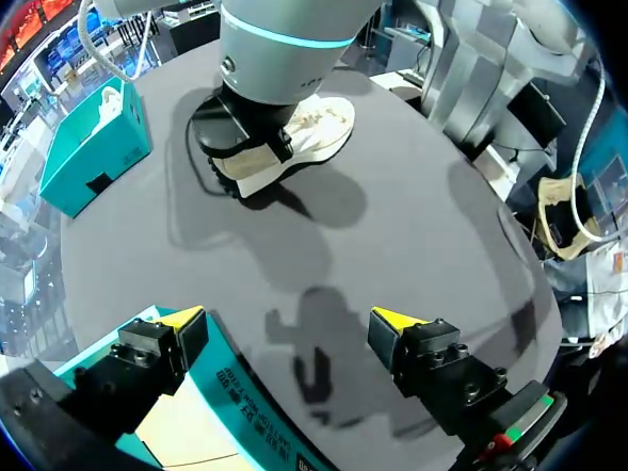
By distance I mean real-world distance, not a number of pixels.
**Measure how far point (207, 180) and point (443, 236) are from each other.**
about 43.5 centimetres

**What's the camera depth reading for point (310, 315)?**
about 30.1 centimetres

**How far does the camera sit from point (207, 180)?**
about 37.3 centimetres

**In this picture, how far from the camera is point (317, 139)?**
about 35.0 centimetres

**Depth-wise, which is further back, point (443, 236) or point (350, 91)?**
point (350, 91)

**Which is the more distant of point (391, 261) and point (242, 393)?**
point (391, 261)

